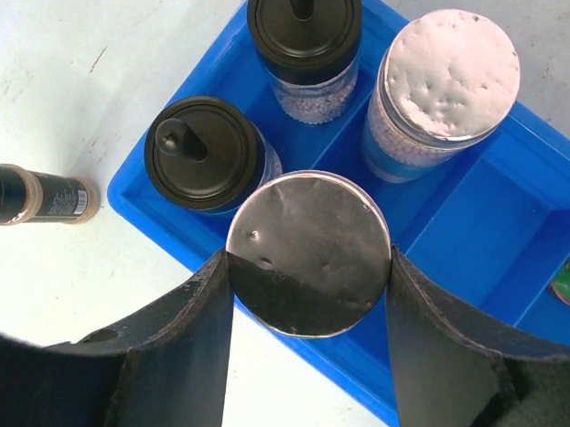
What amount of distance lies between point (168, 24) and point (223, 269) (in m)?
0.286

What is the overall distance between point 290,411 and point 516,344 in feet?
0.954

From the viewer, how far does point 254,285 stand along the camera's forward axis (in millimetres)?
135

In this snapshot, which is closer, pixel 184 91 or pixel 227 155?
pixel 227 155

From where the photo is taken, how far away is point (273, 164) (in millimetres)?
256

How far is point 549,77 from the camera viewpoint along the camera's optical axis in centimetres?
29.7

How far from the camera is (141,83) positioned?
0.338m

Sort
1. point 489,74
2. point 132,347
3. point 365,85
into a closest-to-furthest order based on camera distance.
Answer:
point 132,347, point 489,74, point 365,85

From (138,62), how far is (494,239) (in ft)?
1.061

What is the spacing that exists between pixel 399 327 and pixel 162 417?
70mm

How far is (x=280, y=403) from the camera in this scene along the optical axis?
318 mm

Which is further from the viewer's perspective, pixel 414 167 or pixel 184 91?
pixel 184 91

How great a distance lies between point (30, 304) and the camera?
34.6 cm

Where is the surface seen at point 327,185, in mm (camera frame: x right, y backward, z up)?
(14, -132, 9)

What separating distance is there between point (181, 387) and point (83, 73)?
33.9cm

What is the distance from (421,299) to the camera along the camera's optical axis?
94mm

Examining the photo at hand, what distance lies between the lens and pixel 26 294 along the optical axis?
1.138 ft

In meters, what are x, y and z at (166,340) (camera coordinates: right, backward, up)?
(-0.022, -0.074, -0.023)

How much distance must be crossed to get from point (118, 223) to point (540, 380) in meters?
0.338

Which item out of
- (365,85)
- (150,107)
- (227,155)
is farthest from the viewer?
(150,107)

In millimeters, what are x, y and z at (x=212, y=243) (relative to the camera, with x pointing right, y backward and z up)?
(-49, -277, -21)

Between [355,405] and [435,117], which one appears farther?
[355,405]

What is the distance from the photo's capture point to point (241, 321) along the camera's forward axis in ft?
1.059
